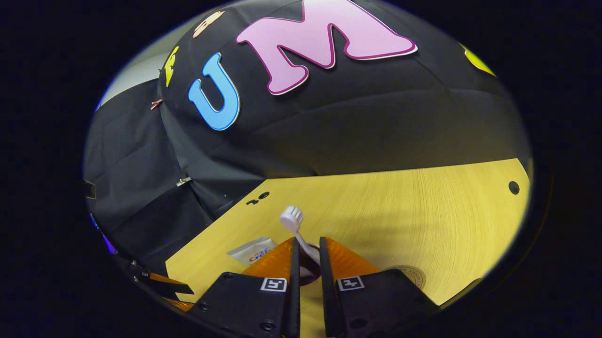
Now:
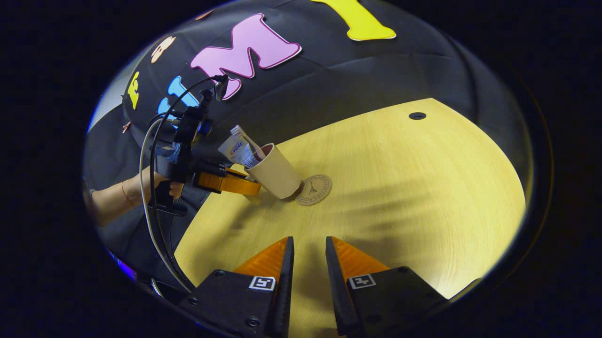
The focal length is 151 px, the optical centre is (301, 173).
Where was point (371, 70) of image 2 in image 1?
[485, 112]
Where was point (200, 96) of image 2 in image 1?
[239, 82]
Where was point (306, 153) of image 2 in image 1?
[386, 216]
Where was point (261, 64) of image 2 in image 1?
[350, 50]
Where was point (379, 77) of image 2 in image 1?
[489, 125]
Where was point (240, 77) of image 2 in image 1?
[308, 63]
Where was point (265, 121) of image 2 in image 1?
[331, 143]
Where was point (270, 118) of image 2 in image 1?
[340, 140]
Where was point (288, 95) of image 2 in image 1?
[382, 113]
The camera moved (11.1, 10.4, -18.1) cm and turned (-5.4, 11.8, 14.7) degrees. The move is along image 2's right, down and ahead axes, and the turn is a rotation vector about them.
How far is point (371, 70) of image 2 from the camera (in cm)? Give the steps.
In image 1: (485, 112)
Lens distortion: too large to triangulate
Depth by eye ≈ 31.7 cm
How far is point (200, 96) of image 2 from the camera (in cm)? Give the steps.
In image 1: (239, 82)
Lens distortion: too large to triangulate
Depth by eye ≈ 43.5 cm
